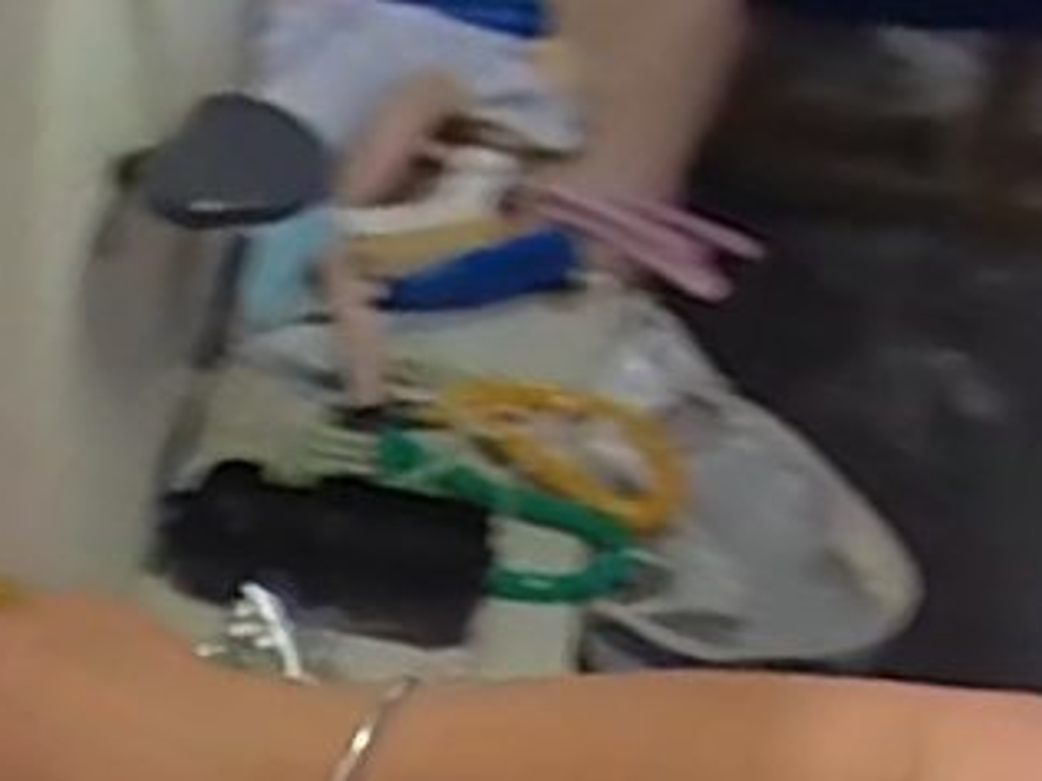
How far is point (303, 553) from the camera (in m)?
0.635
